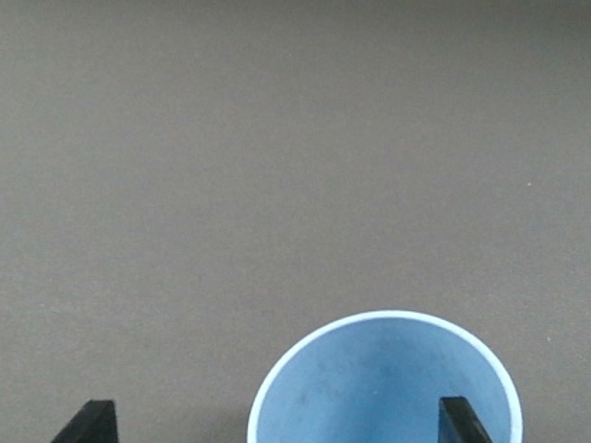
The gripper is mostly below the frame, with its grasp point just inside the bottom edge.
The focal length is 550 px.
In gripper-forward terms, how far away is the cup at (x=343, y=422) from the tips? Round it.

about 0.04 m

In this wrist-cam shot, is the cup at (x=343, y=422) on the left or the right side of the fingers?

right

